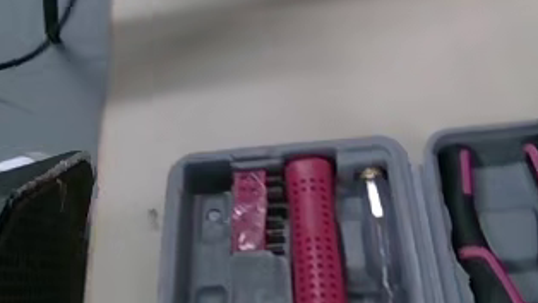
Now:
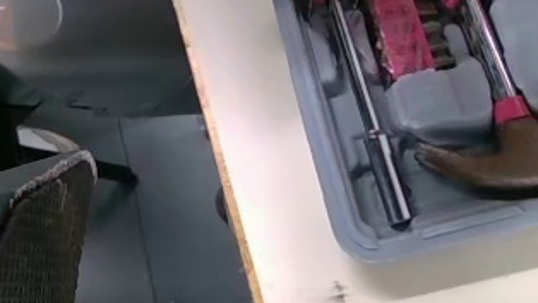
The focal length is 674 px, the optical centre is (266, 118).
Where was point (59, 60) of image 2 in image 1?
out of view
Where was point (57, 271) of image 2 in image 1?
on the gripper
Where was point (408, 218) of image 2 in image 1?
out of view
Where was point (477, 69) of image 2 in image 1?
out of view
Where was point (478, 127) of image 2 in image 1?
out of view
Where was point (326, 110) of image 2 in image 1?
out of view
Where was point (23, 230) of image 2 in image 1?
on the gripper
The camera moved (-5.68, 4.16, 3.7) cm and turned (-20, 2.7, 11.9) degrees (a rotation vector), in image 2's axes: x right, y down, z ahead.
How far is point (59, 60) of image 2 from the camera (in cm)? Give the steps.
Match in image 1: out of view, so can't triangulate
Depth ~ 40.7 cm
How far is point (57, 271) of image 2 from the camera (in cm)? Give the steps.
Match in image 1: it moves with the camera, so can't triangulate
Depth ~ 8.5 cm
